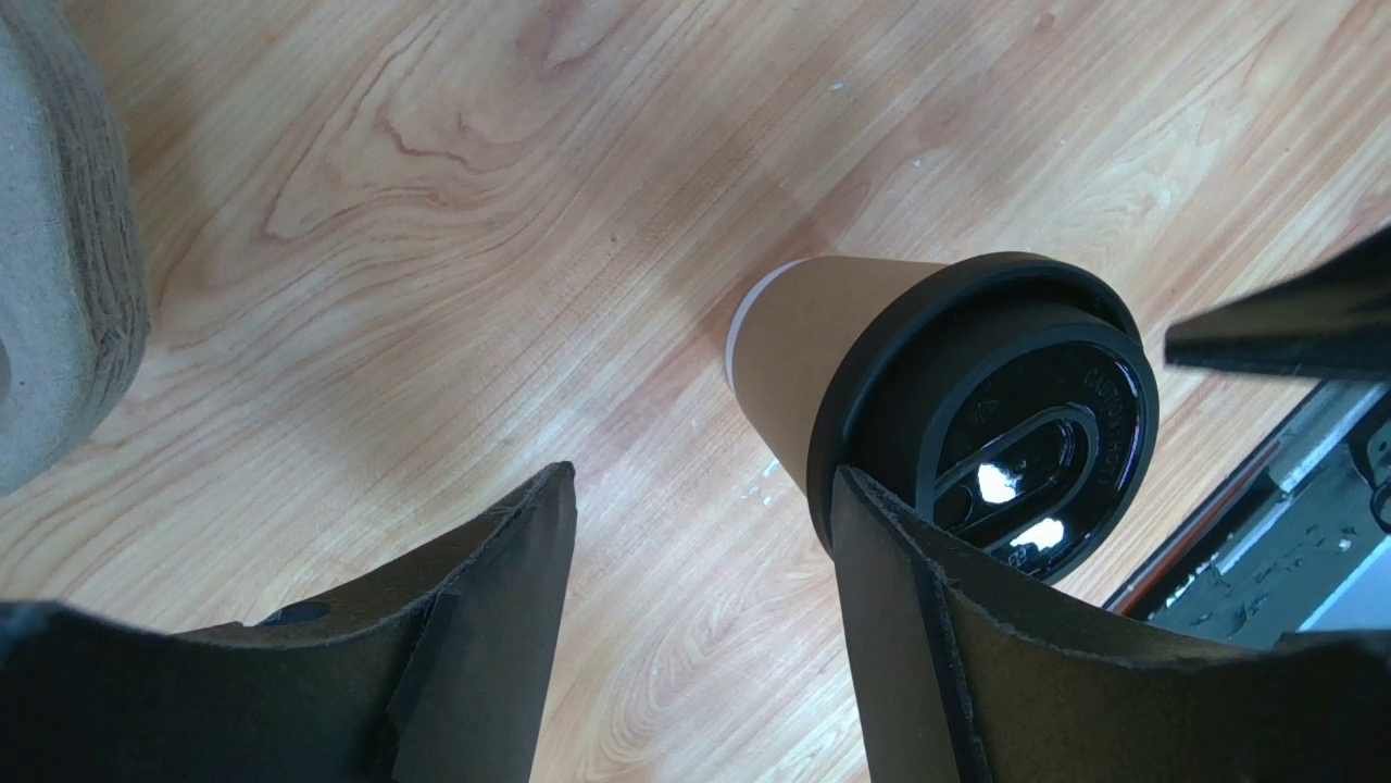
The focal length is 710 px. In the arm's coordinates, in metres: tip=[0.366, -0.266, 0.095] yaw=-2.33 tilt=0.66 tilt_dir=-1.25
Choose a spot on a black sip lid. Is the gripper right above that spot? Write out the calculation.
Black sip lid: pixel (992, 400)
Going straight down, the gripper lands at: (614, 381)
Gap right in the picture: about 0.056 m
Gap up in the picture: about 0.020 m (measured in the arm's xy plane; from this camera angle, the point appears below the landing spot)
Picture right, in the arm's axes = (cos(yaw), sin(yaw)) = (cos(-2.33), sin(-2.33)) = (-0.688, -0.725)
Picture up, in the arm's axes = (-sin(yaw), cos(yaw)) = (0.725, -0.688)
Move = gap right * picture right + gap up * picture up = 0.056 * (-0.688, -0.725) + 0.020 * (0.725, -0.688) = (-0.024, -0.054) m
New position = tip + move = (0.366, -0.266) + (-0.024, -0.054) = (0.342, -0.320) m
Length of the move = sqrt((-0.024)^2 + (-0.054)^2) = 0.059 m
Lined up (within 0.02 m)? 0.059 >= 0.02, so no
